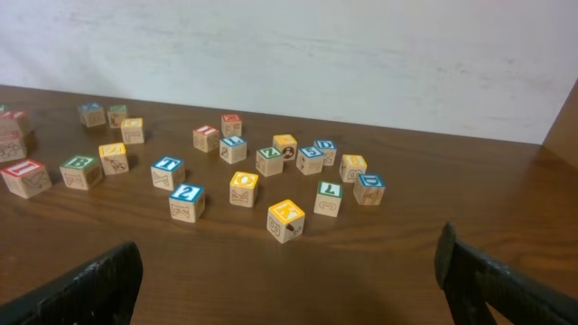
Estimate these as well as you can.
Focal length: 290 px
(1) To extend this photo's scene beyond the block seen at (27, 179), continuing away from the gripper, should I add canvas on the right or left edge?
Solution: Left
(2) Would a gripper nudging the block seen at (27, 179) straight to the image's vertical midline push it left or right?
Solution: Right
